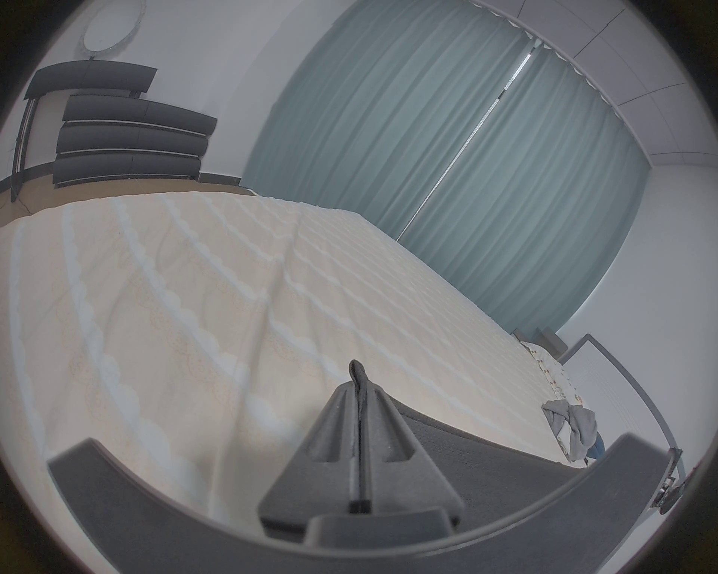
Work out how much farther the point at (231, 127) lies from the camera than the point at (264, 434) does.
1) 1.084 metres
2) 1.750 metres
1
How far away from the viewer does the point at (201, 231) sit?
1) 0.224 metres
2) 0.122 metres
1
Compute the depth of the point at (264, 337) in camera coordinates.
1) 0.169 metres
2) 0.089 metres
1
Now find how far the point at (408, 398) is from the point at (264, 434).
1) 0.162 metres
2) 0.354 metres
1
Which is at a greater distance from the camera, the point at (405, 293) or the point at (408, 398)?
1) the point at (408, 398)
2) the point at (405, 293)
2
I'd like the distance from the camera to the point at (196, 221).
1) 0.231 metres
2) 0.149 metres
1
